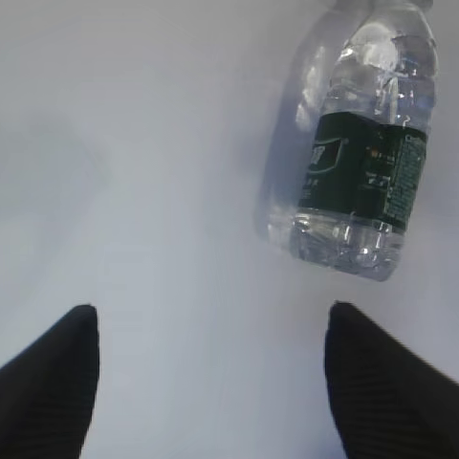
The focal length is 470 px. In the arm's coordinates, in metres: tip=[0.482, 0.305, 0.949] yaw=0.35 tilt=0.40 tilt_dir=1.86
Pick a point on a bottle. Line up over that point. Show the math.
Bottle: at (372, 133)
Spot straight below the gripper: (201, 272)
Gap right in the picture ≈ 0.087 m
Gap up in the picture ≈ 0.078 m
Picture right, in the arm's axes = (cos(yaw), sin(yaw)) = (cos(0.35), sin(0.35)) = (0.939, 0.343)
Picture up, in the arm's axes = (-sin(yaw), cos(yaw)) = (-0.343, 0.939)
Move = gap right × picture right + gap up × picture up = 0.087 × (0.939, 0.343) + 0.078 × (-0.343, 0.939) = (0.055, 0.103) m
Target = tip + move = (0.482, 0.305) + (0.055, 0.103) = (0.537, 0.408) m
Length of the move = √(0.055² + 0.103²) = 0.117 m
Already lined up (within 0.02 m)? 0.117 ≥ 0.02, so no
